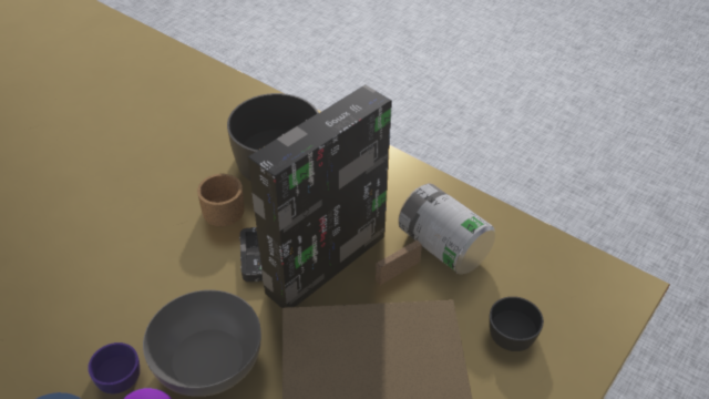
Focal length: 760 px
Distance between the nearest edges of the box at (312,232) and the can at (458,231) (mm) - 16 millimeters
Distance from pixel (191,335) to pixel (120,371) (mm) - 89 millimeters
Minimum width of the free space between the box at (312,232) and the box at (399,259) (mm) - 42 millimeters
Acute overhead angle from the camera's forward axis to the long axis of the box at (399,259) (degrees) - 53°
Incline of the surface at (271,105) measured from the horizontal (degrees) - 87°
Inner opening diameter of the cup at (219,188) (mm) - 52 millimeters
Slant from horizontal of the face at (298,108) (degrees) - 87°
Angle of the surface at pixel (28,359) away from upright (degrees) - 90°
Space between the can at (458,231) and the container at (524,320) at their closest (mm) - 63 millimeters
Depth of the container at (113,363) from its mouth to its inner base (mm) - 21 millimeters
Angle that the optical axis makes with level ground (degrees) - 45°
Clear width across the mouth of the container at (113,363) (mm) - 50 millimeters
